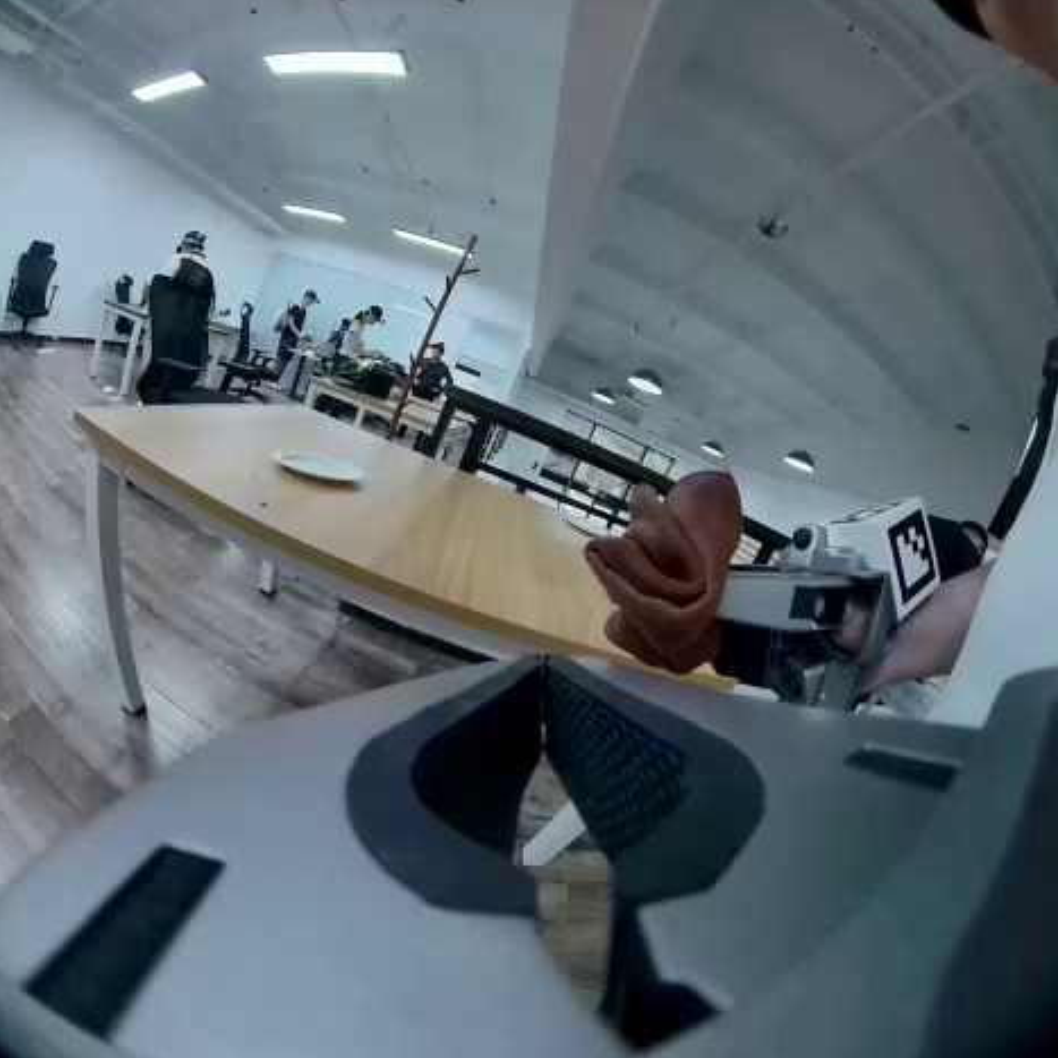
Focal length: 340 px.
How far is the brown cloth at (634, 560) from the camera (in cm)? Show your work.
True span ≈ 7.0 cm
Edges: (585, 551), (725, 577)
Apparent span = √((725 - 585)² + (577 - 551)²) = 142 px
Depth = focal length · true span / apparent span = 340 · 7.0 / 142 = 16.8 cm
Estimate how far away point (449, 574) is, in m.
0.456
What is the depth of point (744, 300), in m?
3.641
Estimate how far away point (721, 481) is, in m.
0.156
